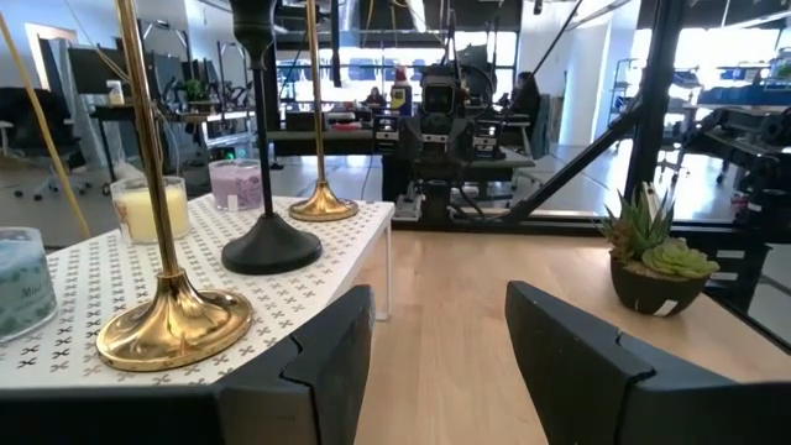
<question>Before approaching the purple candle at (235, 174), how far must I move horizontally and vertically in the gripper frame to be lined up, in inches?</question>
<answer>left by 6.7 inches; down by 1.2 inches</answer>
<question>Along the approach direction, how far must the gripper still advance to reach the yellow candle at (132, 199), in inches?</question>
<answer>approximately 7.4 inches</answer>
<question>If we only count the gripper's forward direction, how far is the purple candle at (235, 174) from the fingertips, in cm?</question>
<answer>approximately 28.7 centimetres</answer>
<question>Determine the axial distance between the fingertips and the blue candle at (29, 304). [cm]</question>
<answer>approximately 6.7 centimetres</answer>
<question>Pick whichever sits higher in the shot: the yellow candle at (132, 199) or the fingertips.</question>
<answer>the yellow candle at (132, 199)</answer>
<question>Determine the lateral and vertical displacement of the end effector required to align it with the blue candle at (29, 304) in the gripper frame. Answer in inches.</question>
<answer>left by 7.3 inches; down by 1.7 inches</answer>
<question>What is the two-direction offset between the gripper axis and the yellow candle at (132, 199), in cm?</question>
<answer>left by 20.9 centimetres; down by 2.7 centimetres</answer>
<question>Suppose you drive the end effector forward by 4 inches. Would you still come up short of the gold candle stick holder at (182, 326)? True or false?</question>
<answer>false</answer>
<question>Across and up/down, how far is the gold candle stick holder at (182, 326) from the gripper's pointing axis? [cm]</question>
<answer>left by 10.8 centimetres; down by 4.8 centimetres</answer>
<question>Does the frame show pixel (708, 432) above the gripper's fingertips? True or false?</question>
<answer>false</answer>
